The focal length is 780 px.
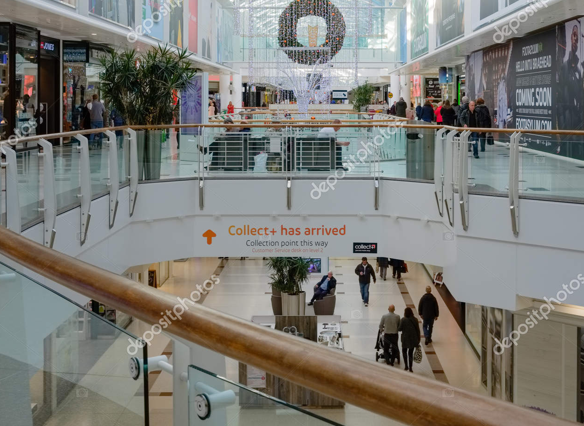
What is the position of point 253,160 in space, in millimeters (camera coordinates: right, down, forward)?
(-664, -898, 13422)

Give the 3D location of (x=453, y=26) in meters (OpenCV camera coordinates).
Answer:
(5.68, -6.58, 27.23)

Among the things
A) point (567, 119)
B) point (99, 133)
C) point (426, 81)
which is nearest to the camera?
point (99, 133)

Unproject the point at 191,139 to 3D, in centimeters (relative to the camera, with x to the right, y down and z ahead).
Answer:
(-170, -125, 1319)

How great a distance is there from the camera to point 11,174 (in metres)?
7.19

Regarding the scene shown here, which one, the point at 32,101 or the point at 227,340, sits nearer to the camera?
the point at 227,340

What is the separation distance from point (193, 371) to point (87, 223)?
26.9 ft

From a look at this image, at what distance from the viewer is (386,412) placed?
1.08 m

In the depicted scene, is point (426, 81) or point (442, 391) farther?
point (426, 81)

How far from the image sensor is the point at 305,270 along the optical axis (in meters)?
19.1

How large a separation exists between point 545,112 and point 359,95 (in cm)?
2300

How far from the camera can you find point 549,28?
19.2 m

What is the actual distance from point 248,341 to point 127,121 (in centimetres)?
1324

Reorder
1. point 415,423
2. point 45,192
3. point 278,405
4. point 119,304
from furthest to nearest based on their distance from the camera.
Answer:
1. point 45,192
2. point 119,304
3. point 278,405
4. point 415,423

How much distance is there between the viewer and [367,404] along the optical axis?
110 centimetres

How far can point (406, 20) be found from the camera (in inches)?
1769

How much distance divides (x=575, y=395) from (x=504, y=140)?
4.86 m

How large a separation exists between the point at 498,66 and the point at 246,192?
1410cm

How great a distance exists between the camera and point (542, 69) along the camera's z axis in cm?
1981

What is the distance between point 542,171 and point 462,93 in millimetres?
24519

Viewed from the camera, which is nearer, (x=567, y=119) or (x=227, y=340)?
(x=227, y=340)

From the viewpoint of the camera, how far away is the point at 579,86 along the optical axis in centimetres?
1721

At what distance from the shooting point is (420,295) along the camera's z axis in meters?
22.3
